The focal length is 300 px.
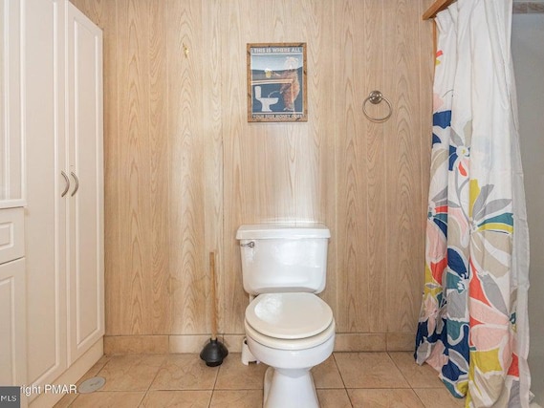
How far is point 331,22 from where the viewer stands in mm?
1804

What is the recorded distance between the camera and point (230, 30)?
1.78m

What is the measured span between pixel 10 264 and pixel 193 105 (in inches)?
46.9

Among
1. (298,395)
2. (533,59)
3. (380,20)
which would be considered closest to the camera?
(298,395)

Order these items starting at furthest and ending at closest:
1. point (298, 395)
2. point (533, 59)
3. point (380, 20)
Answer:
point (380, 20) > point (533, 59) > point (298, 395)

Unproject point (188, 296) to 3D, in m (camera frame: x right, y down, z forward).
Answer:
(-0.51, 0.56, 1.79)

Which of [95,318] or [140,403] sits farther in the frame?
[95,318]

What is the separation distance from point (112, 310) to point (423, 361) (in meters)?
1.83

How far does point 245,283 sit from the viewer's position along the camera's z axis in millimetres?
1613

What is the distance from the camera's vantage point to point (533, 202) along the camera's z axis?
154 centimetres

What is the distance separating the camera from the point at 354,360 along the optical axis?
1743 mm

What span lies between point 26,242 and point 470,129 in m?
2.02

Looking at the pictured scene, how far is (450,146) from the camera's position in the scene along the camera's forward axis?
1.58 metres

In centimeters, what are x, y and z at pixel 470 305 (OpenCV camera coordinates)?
(88, 45, 136)

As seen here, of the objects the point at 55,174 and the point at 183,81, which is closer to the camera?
the point at 55,174

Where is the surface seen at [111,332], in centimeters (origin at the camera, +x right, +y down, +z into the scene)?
(-97, 78, 177)

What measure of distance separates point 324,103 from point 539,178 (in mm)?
1143

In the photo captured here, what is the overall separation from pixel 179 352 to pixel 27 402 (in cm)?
77

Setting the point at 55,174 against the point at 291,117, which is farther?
the point at 291,117

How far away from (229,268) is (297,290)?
449 mm

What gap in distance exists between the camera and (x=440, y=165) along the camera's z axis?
1653 mm

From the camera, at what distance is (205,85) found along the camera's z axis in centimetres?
178

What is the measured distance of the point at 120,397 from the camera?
140cm
